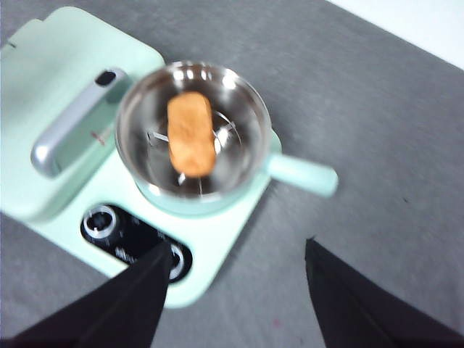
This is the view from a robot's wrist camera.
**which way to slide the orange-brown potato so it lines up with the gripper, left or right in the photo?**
right

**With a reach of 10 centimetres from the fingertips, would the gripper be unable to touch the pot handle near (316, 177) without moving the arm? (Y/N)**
Y

